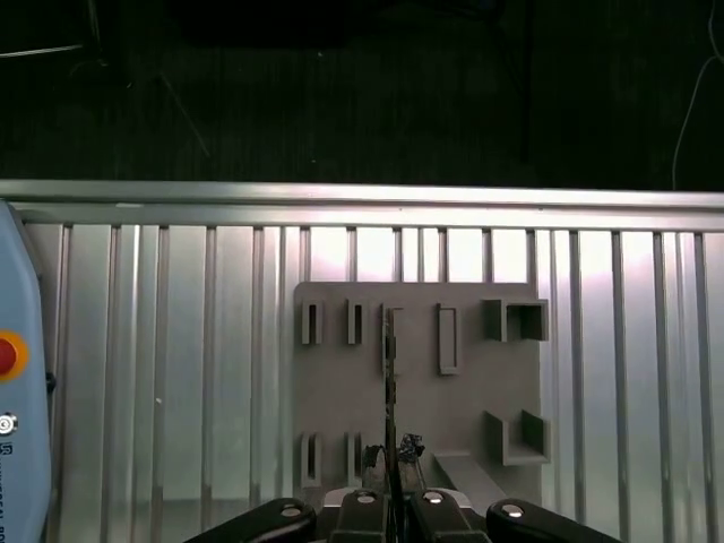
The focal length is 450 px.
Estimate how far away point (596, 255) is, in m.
0.398
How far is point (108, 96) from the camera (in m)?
1.160
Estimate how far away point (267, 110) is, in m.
1.183
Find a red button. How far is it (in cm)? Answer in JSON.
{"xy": [8, 356], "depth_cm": 31.8}
